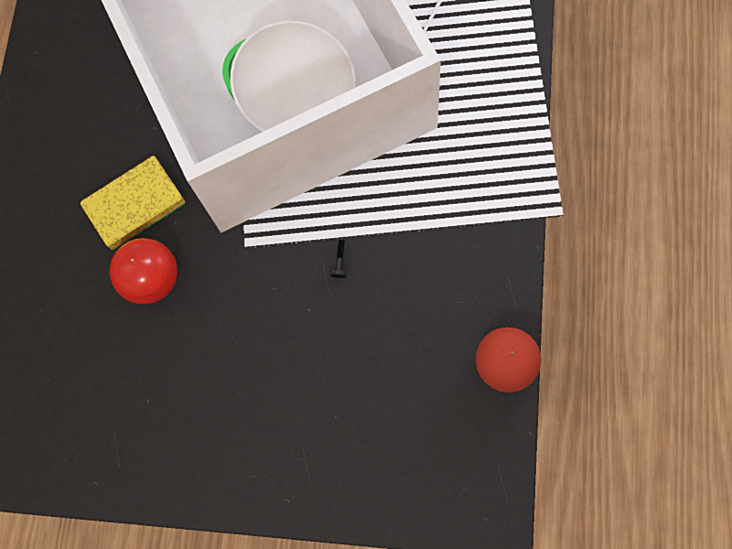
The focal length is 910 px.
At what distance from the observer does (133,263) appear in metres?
1.037

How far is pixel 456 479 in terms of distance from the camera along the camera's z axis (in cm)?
102.1

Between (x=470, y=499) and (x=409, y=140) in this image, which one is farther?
(x=409, y=140)

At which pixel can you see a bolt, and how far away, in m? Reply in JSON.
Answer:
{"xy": [339, 262], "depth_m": 1.085}

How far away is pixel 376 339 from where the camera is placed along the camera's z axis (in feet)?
3.513

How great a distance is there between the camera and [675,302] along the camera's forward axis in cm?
167.9

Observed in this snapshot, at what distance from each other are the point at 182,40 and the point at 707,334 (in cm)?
106.9

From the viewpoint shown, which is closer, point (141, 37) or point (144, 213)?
point (144, 213)

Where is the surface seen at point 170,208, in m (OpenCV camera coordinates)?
(-0.239, -0.081, 1.112)

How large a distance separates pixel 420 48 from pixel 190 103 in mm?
338

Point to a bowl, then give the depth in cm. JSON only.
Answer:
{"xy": [288, 72], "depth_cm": 113.7}

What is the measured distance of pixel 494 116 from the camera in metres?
1.140

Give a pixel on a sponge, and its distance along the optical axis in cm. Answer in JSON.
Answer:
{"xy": [133, 203], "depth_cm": 110.8}

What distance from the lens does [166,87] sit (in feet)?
3.850

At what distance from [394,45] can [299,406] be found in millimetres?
443

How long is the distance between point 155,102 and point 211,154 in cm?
16.9

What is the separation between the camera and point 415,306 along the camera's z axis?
1.079 m

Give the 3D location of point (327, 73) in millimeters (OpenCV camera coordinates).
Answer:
(-49, -252, 1139)

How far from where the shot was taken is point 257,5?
1200 mm

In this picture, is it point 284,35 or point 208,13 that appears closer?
point 284,35
